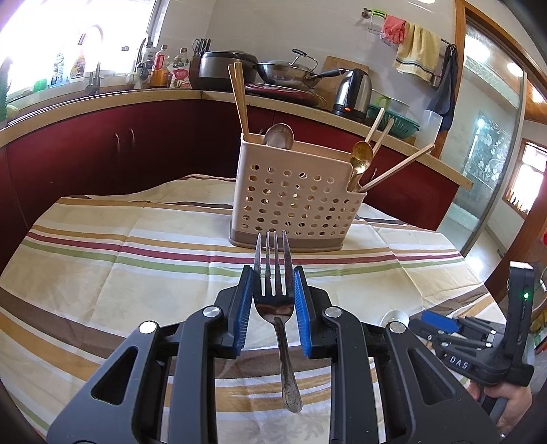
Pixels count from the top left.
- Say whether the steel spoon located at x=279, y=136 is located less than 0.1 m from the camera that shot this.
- no
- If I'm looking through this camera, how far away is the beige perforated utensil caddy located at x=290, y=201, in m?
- 0.26 m, roughly.
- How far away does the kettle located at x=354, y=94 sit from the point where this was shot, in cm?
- It's 66 cm away.
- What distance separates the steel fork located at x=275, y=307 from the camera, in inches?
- Roughly 4 in from the viewpoint.
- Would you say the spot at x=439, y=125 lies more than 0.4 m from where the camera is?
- yes
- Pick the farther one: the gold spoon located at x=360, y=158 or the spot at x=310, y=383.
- The gold spoon located at x=360, y=158, I'd say.
